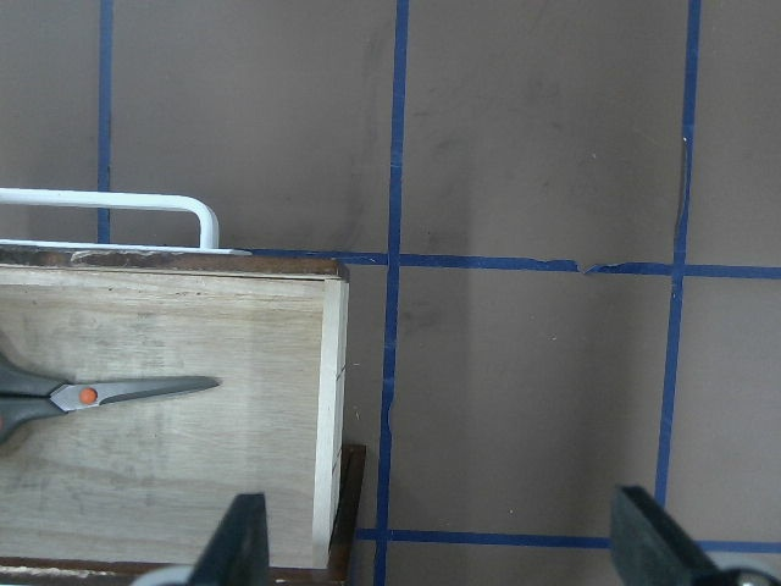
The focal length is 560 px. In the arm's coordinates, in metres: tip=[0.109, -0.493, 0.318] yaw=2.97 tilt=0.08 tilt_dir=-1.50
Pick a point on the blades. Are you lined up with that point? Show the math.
Blades: at (136, 391)
Spot straight below the gripper: (416, 355)
Gap right in the picture ≈ -0.174 m
Gap up in the picture ≈ -0.003 m
Picture right, in the arm's axes = (cos(yaw), sin(yaw)) = (cos(2.97), sin(2.97)) = (-0.985, 0.171)
Picture up, in the arm's axes = (-sin(yaw), cos(yaw)) = (-0.171, -0.985)
Move = gap right × picture right + gap up × picture up = -0.174 × (-0.985, 0.171) + (-0.003) × (-0.171, -0.985) = (0.172, -0.027) m
New position = tip + move = (0.109, -0.493) + (0.172, -0.027) = (0.281, -0.520) m
Length of the move = √(0.172² + (-0.027)²) = 0.174 m
Lined up (within 0.02 m)? 0.174 ≥ 0.02, so no
